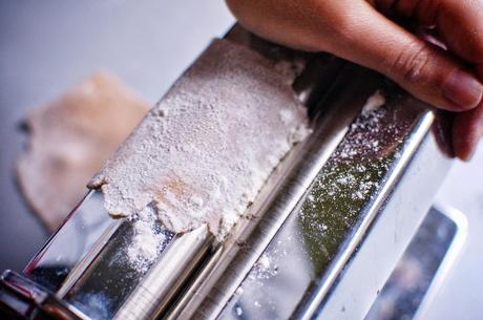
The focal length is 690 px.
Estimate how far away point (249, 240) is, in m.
0.329
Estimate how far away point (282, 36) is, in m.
0.361
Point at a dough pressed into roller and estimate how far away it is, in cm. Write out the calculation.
Pixel: (207, 143)
Edge pixels: (123, 216), (282, 76)
Size in pixels = √((282 − 123)² + (216 − 76)²) = 212 px
Actual size ≈ 10.5 cm
Depth = focal length × actual size / size in pixels = 690 × 10.5 / 212 = 34.2 cm
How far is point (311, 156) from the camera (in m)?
0.350
